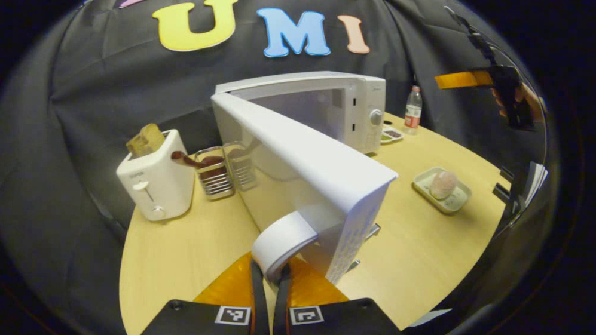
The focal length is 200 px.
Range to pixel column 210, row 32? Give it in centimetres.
50.3

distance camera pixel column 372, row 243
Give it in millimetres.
311

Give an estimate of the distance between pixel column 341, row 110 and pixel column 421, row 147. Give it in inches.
15.0

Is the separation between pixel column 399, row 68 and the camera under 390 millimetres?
No.

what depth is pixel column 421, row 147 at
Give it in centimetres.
61.9

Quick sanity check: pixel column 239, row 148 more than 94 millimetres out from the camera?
Yes.

